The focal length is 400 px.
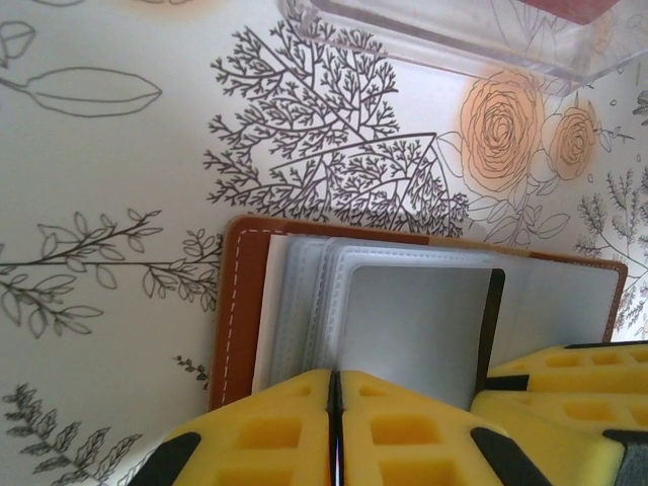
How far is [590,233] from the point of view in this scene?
0.165 meters

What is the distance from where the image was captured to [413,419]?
6.9 cm

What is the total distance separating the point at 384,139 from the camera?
10.2 cm

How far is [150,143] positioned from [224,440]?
0.055 metres

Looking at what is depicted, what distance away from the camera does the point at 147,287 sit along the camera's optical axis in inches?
3.15

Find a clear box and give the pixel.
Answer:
(456, 42)

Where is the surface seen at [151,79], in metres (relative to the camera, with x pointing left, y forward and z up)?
(0.033, 0.073, 0.031)

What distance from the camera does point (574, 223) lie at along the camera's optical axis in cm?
15.6

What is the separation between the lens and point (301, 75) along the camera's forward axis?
0.087 m

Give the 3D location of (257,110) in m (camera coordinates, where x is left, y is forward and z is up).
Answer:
(0.015, 0.084, 0.028)

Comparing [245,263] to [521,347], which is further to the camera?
[521,347]

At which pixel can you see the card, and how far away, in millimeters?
[420, 324], 105 millimeters

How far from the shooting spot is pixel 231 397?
8.9cm

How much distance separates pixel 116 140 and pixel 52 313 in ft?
0.113

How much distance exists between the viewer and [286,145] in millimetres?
89

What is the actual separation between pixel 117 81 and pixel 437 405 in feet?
0.269

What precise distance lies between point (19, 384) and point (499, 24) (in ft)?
0.470

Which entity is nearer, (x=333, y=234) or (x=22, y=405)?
(x=22, y=405)

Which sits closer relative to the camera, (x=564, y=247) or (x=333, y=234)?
(x=333, y=234)
